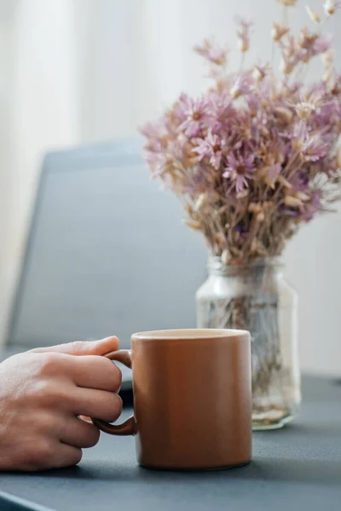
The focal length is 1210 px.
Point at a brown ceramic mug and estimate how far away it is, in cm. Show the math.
Pixel: (189, 399)
Edge pixels: (184, 330), (193, 468)
Span in the image = sqrt((193 - 184)**2 + (468 - 330)**2) = 138 px
Physical span ~ 8.7 cm
Distance from the camera = focal length * physical span / span in the image = 1210 * 8.7 / 138 = 76.3 cm
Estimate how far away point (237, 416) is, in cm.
77.4
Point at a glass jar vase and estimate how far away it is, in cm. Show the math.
Pixel: (266, 326)
Edge pixels: (235, 265), (288, 420)
Span in the image = sqrt((288 - 235)**2 + (420 - 265)**2) = 164 px
Physical span ~ 12.6 cm
Distance from the camera = focal length * physical span / span in the image = 1210 * 12.6 / 164 = 93.0 cm
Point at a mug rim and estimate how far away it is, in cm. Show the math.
Pixel: (191, 334)
Edge pixels: (131, 335), (249, 332)
Span in the image = sqrt((249 - 131)**2 + (335 - 332)**2) = 118 px
Physical span ~ 7.9 cm
Distance from the camera = focal length * physical span / span in the image = 1210 * 7.9 / 118 = 81.0 cm
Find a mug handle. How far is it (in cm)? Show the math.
Pixel: (130, 422)
Edge pixels: (117, 434), (121, 349)
Span in the image = sqrt((121 - 117)**2 + (434 - 349)**2) = 85 px
Physical span ~ 5.6 cm
Distance from the camera = focal length * physical span / span in the image = 1210 * 5.6 / 85 = 79.7 cm
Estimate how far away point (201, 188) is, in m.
0.926
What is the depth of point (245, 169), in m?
0.896
